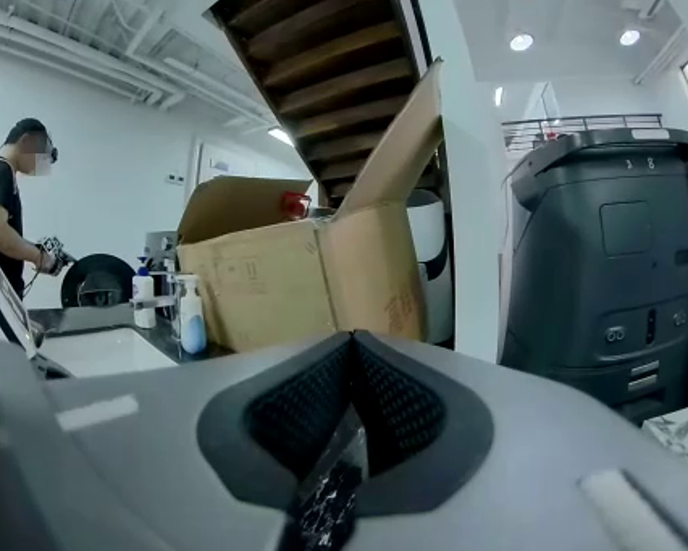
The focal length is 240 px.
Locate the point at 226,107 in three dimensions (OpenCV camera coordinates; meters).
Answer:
(-1.338, -1.775, 2.134)

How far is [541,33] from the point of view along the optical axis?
2090 mm

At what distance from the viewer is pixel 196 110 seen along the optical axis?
2.207m

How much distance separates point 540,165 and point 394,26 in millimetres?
1363

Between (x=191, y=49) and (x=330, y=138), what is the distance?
1552 mm

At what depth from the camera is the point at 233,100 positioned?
203.1 cm

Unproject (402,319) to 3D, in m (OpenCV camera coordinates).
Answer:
(0.137, 0.105, 0.575)

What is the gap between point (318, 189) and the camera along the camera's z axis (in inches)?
99.82

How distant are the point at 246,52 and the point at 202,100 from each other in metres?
1.395

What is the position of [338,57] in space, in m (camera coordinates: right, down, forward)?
(-0.056, -1.451, 1.230)

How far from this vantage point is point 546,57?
263.5 cm

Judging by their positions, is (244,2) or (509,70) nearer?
(244,2)

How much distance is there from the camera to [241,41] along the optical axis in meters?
1.207

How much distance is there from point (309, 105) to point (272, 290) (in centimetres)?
184.2

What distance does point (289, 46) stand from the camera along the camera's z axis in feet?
4.044

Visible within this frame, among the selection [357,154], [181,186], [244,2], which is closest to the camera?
[244,2]

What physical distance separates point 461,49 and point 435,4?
0.198 m

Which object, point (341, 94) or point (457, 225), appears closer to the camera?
point (457, 225)

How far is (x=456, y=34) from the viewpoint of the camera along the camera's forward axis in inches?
15.39

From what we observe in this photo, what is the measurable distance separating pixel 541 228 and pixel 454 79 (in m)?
0.448

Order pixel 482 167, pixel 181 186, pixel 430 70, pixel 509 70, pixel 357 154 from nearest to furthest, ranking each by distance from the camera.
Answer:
pixel 430 70 → pixel 482 167 → pixel 357 154 → pixel 181 186 → pixel 509 70

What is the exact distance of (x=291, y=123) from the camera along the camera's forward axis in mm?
1884

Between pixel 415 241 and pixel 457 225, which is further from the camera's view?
pixel 415 241
